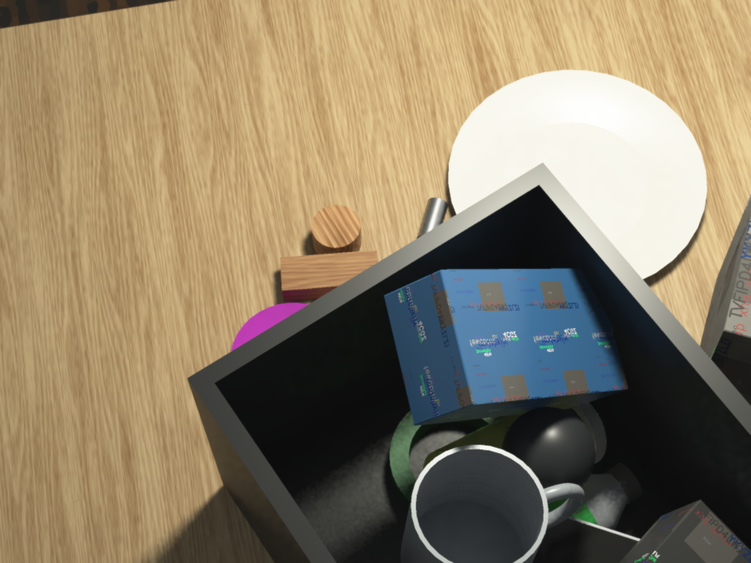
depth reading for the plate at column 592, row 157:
4.4 ft.
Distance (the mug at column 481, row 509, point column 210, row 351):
1.0 ft.
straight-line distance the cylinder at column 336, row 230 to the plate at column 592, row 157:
0.8 ft.
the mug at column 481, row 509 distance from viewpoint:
3.5 ft.
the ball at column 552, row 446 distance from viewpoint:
3.4 ft.
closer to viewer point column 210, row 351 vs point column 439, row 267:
Point column 439, row 267.
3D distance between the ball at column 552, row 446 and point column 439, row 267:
0.5 ft.
